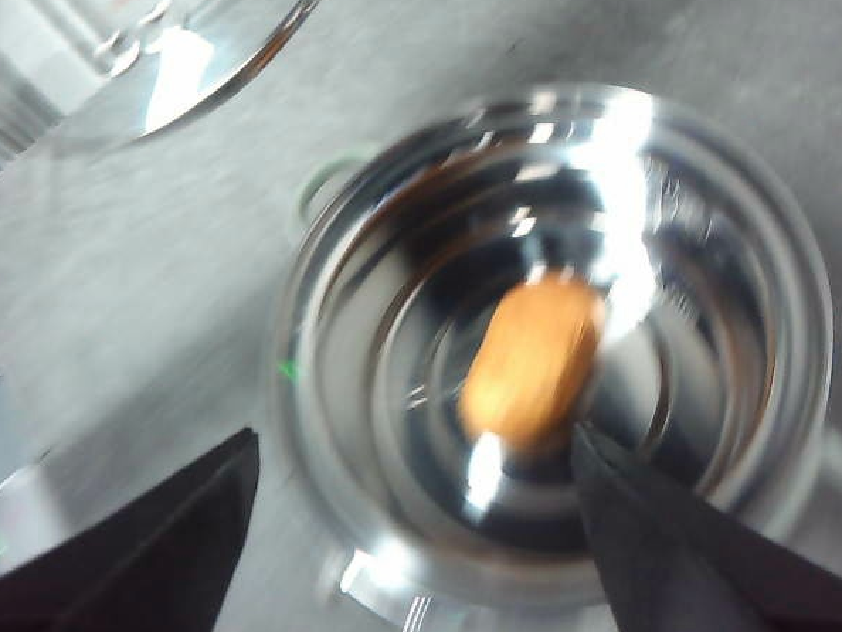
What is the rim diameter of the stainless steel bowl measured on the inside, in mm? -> 216 millimeters
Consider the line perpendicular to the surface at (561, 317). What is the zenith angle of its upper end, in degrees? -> 19°
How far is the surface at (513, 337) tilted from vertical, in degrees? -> 83°
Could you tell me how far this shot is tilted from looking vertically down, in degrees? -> 29°
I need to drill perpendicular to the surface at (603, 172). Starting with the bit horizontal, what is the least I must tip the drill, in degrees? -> 13°
